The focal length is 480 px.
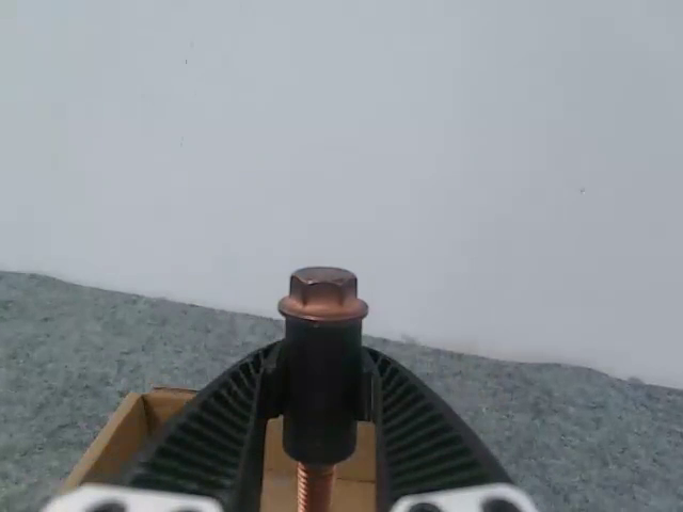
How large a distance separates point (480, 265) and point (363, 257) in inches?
3.24

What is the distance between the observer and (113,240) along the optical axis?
36.4cm

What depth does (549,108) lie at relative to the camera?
29.5cm

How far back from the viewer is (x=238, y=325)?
14.54 inches

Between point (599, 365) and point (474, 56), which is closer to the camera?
point (474, 56)

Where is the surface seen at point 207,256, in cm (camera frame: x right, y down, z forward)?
(-10.8, 0.0, 36.0)

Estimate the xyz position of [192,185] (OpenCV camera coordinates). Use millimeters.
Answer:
(-113, -51, 342)

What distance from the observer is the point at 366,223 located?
0.34 metres

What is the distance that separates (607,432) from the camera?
0.981ft

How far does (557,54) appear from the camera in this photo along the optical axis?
28.4cm

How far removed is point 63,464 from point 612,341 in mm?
351

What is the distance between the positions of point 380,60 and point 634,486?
284mm

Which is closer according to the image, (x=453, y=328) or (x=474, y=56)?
(x=474, y=56)

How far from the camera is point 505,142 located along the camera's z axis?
304 millimetres

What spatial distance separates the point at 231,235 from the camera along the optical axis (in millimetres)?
352

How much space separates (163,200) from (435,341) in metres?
0.23

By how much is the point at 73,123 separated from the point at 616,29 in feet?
1.16

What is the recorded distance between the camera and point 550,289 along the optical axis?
33.7cm

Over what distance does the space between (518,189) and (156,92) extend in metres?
0.25

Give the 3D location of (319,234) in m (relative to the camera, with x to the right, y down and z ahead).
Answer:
(-0.023, -0.016, 0.342)
